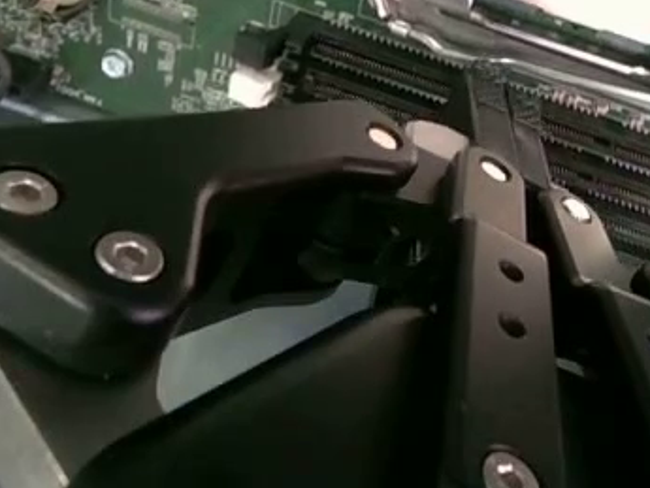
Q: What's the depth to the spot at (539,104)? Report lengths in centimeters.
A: 15.0 cm
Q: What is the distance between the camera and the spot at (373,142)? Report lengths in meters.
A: 0.109 m
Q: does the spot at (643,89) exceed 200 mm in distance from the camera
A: No
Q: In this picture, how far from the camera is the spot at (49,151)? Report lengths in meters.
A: 0.083 m
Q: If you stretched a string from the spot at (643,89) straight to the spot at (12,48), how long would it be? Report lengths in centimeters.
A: 15.7 cm
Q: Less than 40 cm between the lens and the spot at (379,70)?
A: Yes
